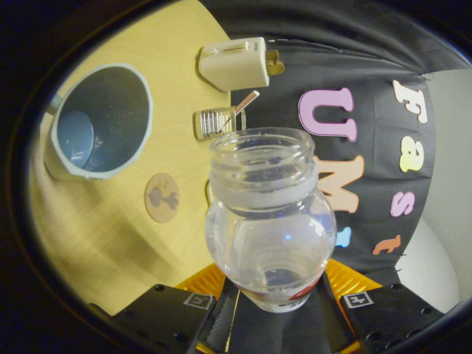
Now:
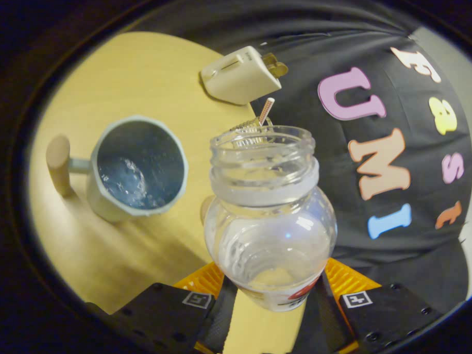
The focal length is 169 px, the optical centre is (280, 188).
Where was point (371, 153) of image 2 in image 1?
[328, 172]
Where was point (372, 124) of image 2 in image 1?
[339, 145]
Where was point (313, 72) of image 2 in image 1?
[303, 81]
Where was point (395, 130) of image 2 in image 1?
[358, 157]
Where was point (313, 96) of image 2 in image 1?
[292, 104]
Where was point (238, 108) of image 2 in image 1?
[219, 93]
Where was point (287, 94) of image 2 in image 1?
[269, 94]
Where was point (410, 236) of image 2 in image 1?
[347, 256]
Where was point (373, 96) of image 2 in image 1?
[350, 120]
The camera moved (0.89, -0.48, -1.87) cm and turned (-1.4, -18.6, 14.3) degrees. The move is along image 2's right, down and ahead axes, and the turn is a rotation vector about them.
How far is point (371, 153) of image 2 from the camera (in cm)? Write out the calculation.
Same point in image 1: (328, 172)
Lens distortion: too large to triangulate
Estimated depth ≈ 75.3 cm
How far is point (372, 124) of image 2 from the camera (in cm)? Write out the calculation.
Same point in image 1: (339, 145)
Lens distortion: too large to triangulate
Estimated depth ≈ 70.4 cm
